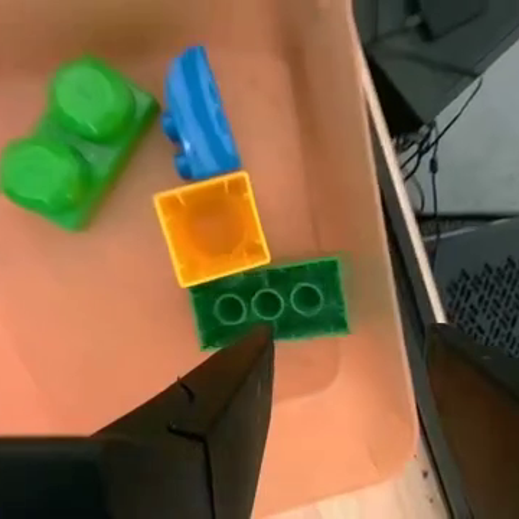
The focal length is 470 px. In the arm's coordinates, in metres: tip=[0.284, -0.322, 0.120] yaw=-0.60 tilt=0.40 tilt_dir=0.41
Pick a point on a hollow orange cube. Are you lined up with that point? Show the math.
Hollow orange cube: at (212, 228)
Where the gripper would land: (284, 301)
Gap right in the image ≈ -0.030 m
Gap up in the image ≈ 0.029 m
Image right, in the arm's axes = (cos(yaw), sin(yaw)) = (cos(-0.60), sin(-0.60)) = (0.825, -0.565)
Image up, in the arm's axes = (-sin(yaw), cos(yaw)) = (0.565, 0.825)
Move = gap right * image right + gap up * image up = -0.030 * (0.825, -0.565) + 0.029 * (0.565, 0.825) = (-0.008, 0.041) m
Target = tip + move = (0.284, -0.322) + (-0.008, 0.041) = (0.276, -0.281) m
Distance to move = sqrt((-0.008)^2 + 0.041^2) = 0.042 m
Lined up (within 0.02 m)? 0.042 >= 0.02, so no
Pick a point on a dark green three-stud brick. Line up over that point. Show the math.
Dark green three-stud brick: at (270, 302)
Where the gripper would land: (284, 301)
Gap right in the image ≈ -0.006 m
Gap up in the image ≈ 0.000 m
Image right, in the arm's axes = (cos(yaw), sin(yaw)) = (cos(-0.60), sin(-0.60)) = (0.825, -0.565)
Image up, in the arm's axes = (-sin(yaw), cos(yaw)) = (0.565, 0.825)
Move = gap right * image right + gap up * image up = -0.006 * (0.825, -0.565) + 0.000 * (0.565, 0.825) = (-0.005, 0.003) m
Target = tip + move = (0.284, -0.322) + (-0.005, 0.003) = (0.279, -0.319) m
Distance to move = sqrt((-0.005)^2 + 0.003^2) = 0.006 m
Lined up before moving (within 0.02 m)? 0.006 < 0.02, so yes
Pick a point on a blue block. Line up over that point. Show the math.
Blue block: at (201, 111)
Where the gripper would land: (284, 301)
Gap right in the image ≈ -0.034 m
Gap up in the image ≈ 0.071 m
Image right, in the arm's axes = (cos(yaw), sin(yaw)) = (cos(-0.60), sin(-0.60)) = (0.825, -0.565)
Image up, in the arm's axes = (-sin(yaw), cos(yaw)) = (0.565, 0.825)
Move = gap right * image right + gap up * image up = -0.034 * (0.825, -0.565) + 0.071 * (0.565, 0.825) = (0.012, 0.078) m
Target = tip + move = (0.284, -0.322) + (0.012, 0.078) = (0.296, -0.244) m
Distance to move = sqrt(0.012^2 + 0.078^2) = 0.079 m
Lined up before moving (within 0.02 m)? 0.079 >= 0.02, so no
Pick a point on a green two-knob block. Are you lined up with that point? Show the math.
Green two-knob block: at (69, 142)
Where the gripper would land: (284, 301)
Gap right in the image ≈ -0.080 m
Gap up in the image ≈ 0.060 m
Image right, in the arm's axes = (cos(yaw), sin(yaw)) = (cos(-0.60), sin(-0.60)) = (0.825, -0.565)
Image up, in the arm's axes = (-sin(yaw), cos(yaw)) = (0.565, 0.825)
Move = gap right * image right + gap up * image up = -0.080 * (0.825, -0.565) + 0.060 * (0.565, 0.825) = (-0.032, 0.095) m
Target = tip + move = (0.284, -0.322) + (-0.032, 0.095) = (0.252, -0.227) m
Distance to move = sqrt((-0.032)^2 + 0.095^2) = 0.100 m
Lined up (within 0.02 m)? 0.100 >= 0.02, so no
